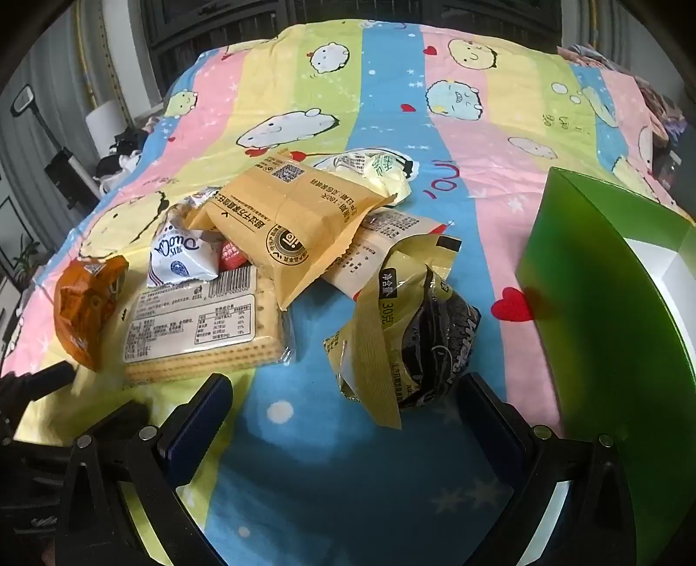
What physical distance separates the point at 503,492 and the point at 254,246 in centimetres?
14.7

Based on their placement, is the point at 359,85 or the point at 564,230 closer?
the point at 564,230

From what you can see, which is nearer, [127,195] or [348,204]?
[348,204]

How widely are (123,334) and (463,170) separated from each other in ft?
0.99

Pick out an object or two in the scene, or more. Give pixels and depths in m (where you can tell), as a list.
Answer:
- crumpled black-and-gold bag [409,331]: 0.076 m
- green box [609,305]

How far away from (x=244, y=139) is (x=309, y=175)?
1.021 ft

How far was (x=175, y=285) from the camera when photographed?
0.14 metres

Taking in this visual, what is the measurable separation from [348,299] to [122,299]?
0.18 metres

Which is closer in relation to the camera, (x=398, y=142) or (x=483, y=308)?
(x=483, y=308)

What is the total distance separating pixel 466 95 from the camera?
13.51 inches

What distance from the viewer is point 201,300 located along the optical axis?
0.416 feet

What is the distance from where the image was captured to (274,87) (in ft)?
1.23

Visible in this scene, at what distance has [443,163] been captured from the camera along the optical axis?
9.16 inches

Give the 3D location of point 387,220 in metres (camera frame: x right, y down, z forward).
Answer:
(0.023, -0.043, 0.143)

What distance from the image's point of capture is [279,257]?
0.359 feet

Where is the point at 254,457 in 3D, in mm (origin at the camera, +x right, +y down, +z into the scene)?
(-37, 65, 91)

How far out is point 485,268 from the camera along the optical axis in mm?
143

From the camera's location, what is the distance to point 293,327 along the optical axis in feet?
0.43
